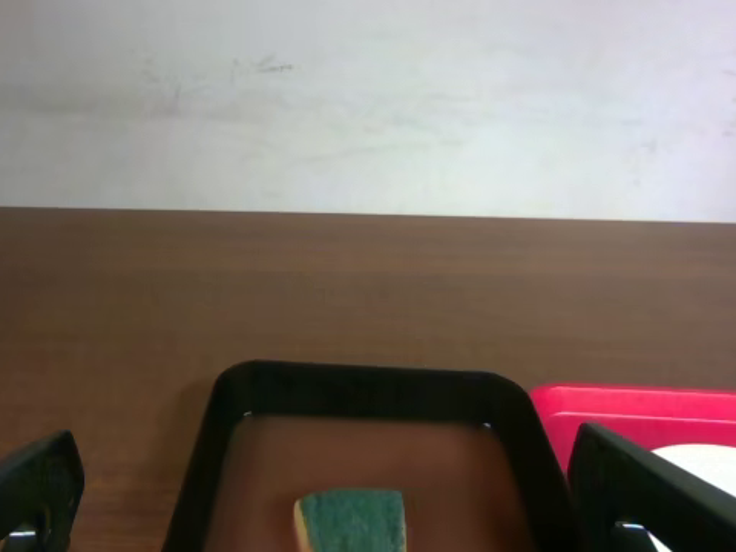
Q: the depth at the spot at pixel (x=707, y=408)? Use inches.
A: 14.0 in.
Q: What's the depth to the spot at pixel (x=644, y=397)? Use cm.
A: 35.2 cm.
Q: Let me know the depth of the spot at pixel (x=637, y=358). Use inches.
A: 16.3 in.
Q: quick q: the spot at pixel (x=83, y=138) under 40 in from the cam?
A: Yes.
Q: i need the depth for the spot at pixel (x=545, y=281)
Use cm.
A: 51.3 cm.
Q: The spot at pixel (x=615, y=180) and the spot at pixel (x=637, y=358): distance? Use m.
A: 0.305 m.
